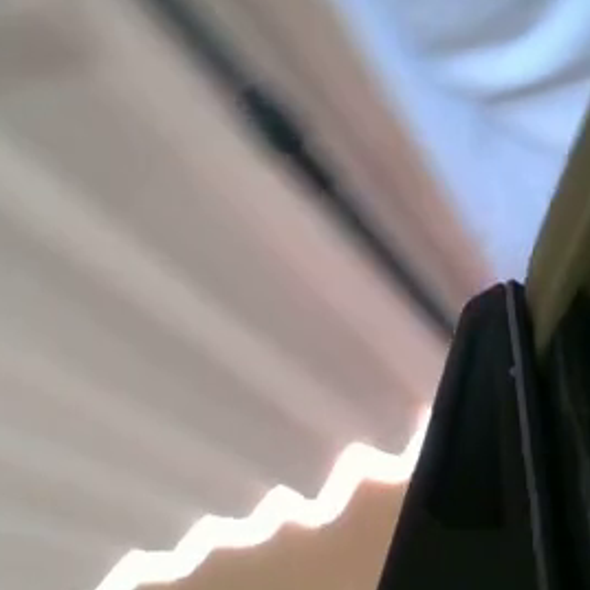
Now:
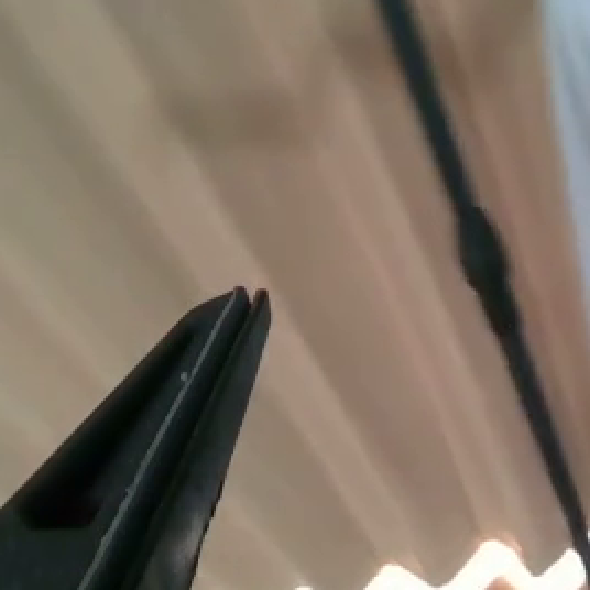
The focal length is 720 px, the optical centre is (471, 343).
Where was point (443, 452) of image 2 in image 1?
[351, 331]
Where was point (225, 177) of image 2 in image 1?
[24, 118]
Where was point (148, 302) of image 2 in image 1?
[1, 268]
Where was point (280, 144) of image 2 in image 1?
[66, 68]
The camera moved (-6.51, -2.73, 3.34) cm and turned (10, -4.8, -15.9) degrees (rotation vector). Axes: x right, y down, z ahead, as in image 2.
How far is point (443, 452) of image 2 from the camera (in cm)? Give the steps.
Same point in image 1: (351, 331)
Lens distortion: small
With the camera's turn undone = (351, 331) rotated by (-10, 4.8, 15.9) degrees = (401, 431)
Shift in x = 401 - 443 = -42 px
Pixels from centre = 401 - 471 = -70 px
Depth = (focal length · move right - pixels from centre · move ahead) / shift = (720 · (-6.51) - (-70) · 3.34) / (-42) = (-4687.2 - (-233.8)) / (-42) = -4453.4 / (-42) = 106.0 cm
